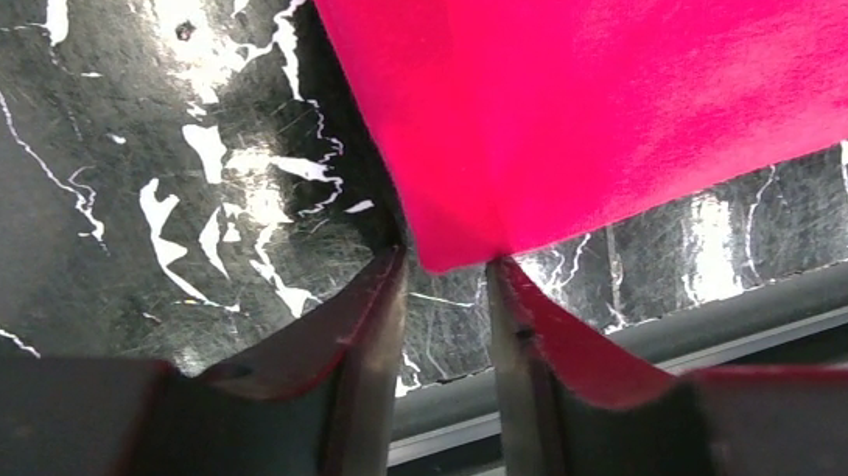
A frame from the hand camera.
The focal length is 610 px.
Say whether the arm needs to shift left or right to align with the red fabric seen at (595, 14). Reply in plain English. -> In this image, the red fabric seen at (595, 14) sits on the gripper's right.
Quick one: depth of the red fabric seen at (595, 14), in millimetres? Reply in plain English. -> The red fabric seen at (595, 14) has a depth from the camera of 122 mm.
